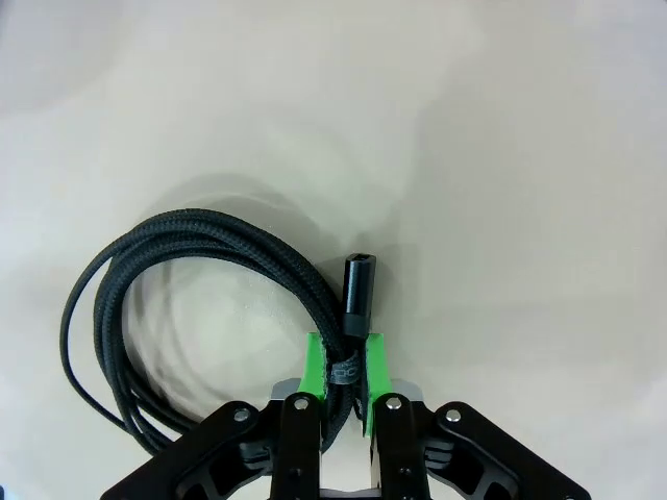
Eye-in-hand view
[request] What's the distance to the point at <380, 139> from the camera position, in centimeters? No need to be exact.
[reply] about 14 centimeters
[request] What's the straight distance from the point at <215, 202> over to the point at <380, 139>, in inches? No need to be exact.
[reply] about 3 inches
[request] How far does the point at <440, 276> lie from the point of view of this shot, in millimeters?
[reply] about 150 millimeters
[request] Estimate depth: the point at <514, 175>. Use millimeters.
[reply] about 135 millimeters
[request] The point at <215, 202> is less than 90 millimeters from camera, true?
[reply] no
